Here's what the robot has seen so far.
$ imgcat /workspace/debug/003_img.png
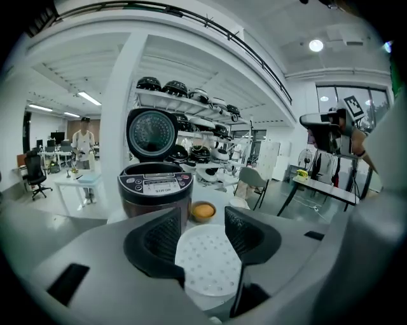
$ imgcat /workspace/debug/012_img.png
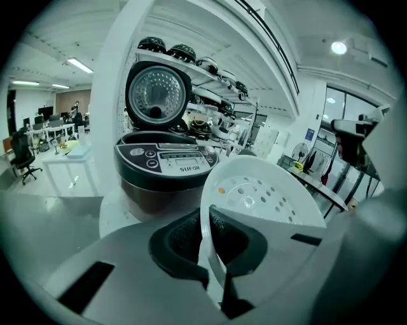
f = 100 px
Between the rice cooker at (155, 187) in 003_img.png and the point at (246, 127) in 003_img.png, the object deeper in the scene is the point at (246, 127) in 003_img.png.
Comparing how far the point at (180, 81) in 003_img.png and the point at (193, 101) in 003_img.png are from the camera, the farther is the point at (180, 81) in 003_img.png.
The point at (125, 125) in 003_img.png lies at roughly 82 cm from the camera.
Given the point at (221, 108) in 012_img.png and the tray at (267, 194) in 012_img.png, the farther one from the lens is the point at (221, 108) in 012_img.png.
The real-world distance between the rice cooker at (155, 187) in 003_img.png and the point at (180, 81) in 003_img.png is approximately 287 cm.
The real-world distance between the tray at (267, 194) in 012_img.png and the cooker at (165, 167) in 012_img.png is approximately 18 cm.
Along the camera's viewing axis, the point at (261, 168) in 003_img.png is 442 cm out.
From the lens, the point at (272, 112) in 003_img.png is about 302 cm away.
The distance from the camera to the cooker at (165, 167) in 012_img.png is 14 cm.
